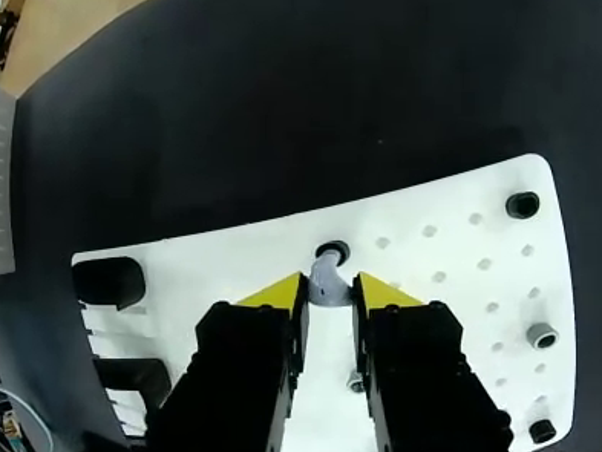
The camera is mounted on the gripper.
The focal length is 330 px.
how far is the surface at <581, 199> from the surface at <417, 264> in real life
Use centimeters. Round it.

8 centimeters

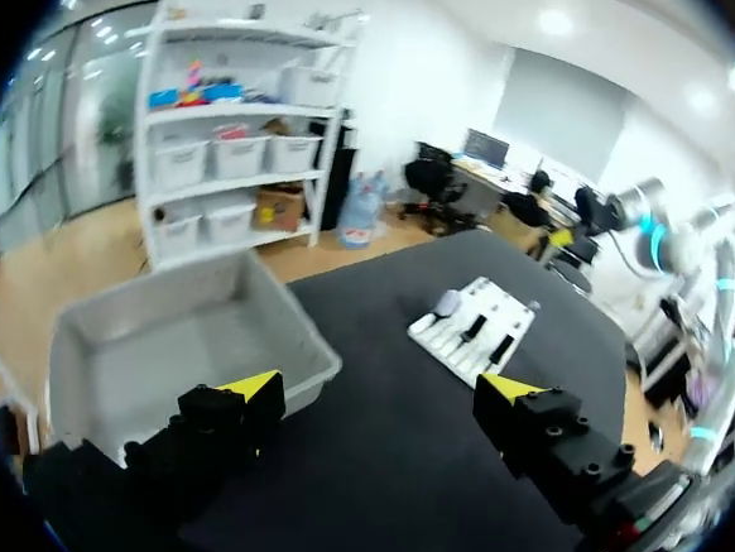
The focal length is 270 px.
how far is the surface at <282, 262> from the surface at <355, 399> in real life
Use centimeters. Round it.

160 centimeters

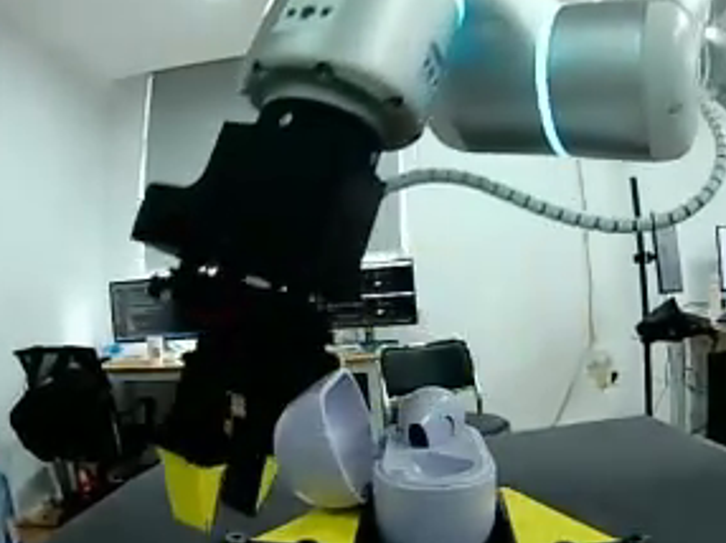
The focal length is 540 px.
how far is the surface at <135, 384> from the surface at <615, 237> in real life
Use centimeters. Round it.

286 centimeters

